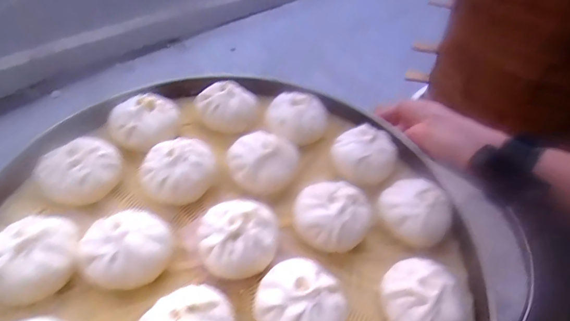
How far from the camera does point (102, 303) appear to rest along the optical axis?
1.062ft

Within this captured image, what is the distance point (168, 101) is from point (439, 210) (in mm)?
337

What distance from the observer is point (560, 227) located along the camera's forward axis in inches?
14.12

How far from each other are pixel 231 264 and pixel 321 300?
0.278ft

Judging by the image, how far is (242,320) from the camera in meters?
0.324

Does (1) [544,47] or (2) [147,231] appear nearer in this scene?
(2) [147,231]

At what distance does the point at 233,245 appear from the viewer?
0.330 metres

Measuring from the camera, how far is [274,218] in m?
0.367

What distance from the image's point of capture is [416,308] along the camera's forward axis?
0.308 meters

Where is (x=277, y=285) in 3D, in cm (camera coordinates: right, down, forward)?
(-0.6, 10.7, 31.1)

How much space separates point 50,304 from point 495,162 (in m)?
0.428

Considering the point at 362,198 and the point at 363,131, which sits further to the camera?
the point at 363,131

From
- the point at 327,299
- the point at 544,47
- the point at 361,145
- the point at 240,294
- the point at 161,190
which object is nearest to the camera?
the point at 327,299

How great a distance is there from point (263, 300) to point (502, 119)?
0.842 meters

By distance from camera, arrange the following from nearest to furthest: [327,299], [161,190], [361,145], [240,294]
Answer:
1. [327,299]
2. [240,294]
3. [161,190]
4. [361,145]

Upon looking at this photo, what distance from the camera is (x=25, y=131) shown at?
7.195 feet

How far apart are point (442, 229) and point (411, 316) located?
0.339 feet

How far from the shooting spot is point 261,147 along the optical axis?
1.312 feet

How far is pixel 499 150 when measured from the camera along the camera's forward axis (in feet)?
1.181

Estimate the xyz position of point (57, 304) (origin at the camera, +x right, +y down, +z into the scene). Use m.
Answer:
(-0.198, 0.125, 0.318)

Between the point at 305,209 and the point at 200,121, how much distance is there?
0.607 feet

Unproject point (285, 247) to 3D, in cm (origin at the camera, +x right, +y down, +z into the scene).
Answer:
(0.1, 8.9, 37.3)

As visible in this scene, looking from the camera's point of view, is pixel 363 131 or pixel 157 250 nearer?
pixel 157 250
